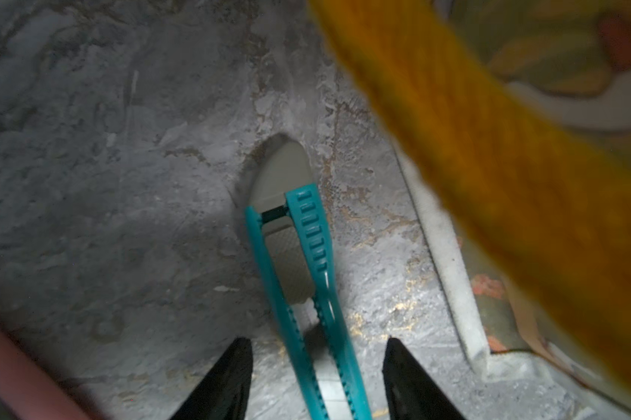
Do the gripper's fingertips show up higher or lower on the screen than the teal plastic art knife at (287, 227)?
lower
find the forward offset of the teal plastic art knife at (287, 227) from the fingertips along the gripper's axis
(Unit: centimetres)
2.6 cm
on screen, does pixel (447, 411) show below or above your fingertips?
below
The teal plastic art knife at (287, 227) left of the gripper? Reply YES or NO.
YES
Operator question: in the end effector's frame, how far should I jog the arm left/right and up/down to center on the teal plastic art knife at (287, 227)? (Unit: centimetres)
left by 1.3 cm / up by 3.7 cm
